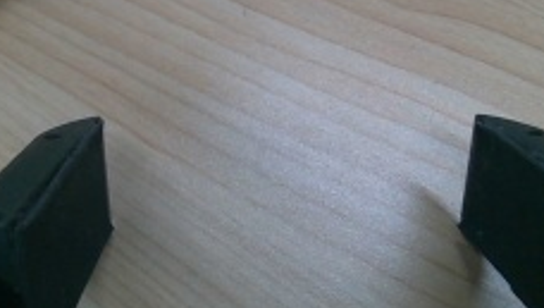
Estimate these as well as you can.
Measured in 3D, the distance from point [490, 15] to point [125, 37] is 0.10 meters.
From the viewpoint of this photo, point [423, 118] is 0.12 meters away.
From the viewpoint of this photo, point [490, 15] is 0.14 meters away.
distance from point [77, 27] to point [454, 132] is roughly 0.10 meters
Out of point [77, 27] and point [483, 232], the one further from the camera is point [77, 27].
